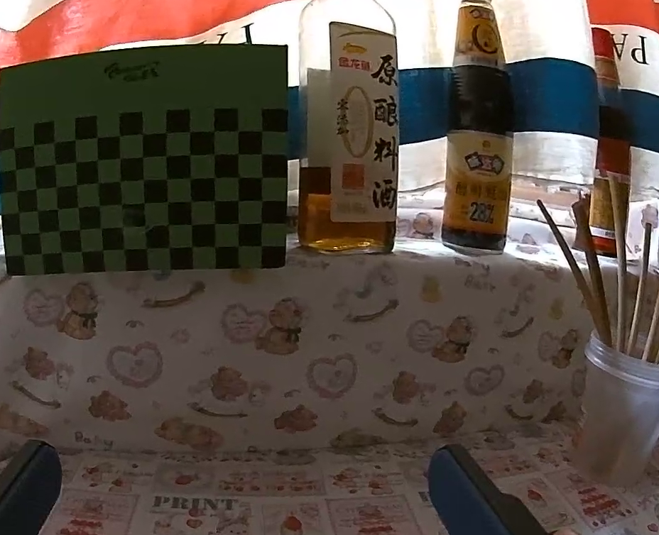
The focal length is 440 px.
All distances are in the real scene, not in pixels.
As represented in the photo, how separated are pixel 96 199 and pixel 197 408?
0.15 meters

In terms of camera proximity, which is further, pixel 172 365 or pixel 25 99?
pixel 172 365

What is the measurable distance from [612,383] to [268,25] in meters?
0.38

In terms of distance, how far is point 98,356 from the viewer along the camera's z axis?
249mm

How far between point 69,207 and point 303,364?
18.1 centimetres

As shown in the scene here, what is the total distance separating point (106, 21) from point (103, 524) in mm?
365

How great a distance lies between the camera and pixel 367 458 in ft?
1.01

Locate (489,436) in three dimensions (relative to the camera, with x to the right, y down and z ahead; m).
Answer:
(0.145, 0.139, 0.343)

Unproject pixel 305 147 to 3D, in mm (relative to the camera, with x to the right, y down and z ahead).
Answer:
(-15, -83, 296)

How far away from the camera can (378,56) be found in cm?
28.4

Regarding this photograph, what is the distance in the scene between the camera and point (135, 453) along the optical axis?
27.6 cm

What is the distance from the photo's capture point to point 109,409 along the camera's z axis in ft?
0.85

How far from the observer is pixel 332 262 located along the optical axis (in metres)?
0.29

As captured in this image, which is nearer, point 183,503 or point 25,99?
point 25,99

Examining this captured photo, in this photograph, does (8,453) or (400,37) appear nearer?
(8,453)

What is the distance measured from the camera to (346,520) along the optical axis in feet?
0.77

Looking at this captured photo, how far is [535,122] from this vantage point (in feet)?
1.10
